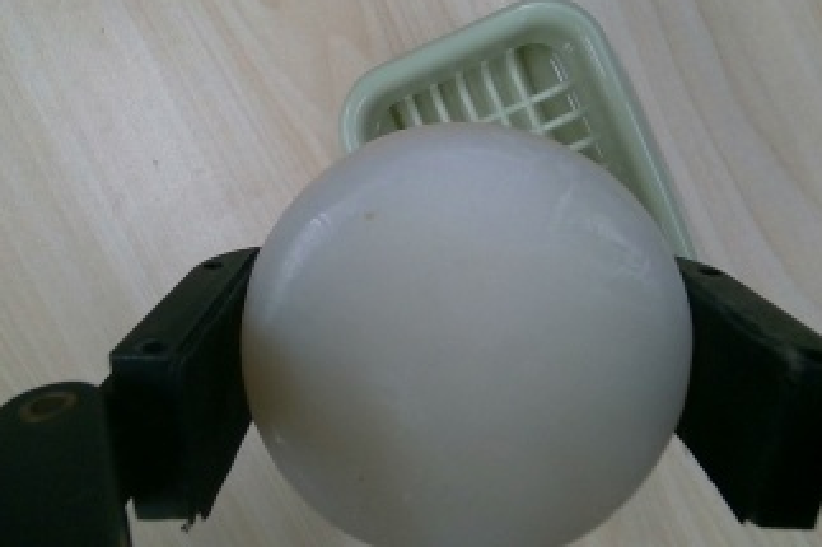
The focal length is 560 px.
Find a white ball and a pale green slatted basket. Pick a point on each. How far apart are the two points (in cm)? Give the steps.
White ball: pixel (466, 314), depth ≈ 7.2 cm
Pale green slatted basket: pixel (522, 69), depth ≈ 17.9 cm
Offset in the image plane ≈ 7.3 cm
Depth offset = 17.9 - 7.2 = 10.7 cm
Distance = sqrt(offset in the image plane^2 + depth offset^2) = sqrt(7.3^2 + 10.7^2) = 13.0 cm
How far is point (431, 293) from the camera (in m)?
0.072
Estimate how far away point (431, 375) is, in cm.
7.3
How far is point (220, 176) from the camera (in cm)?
20.1
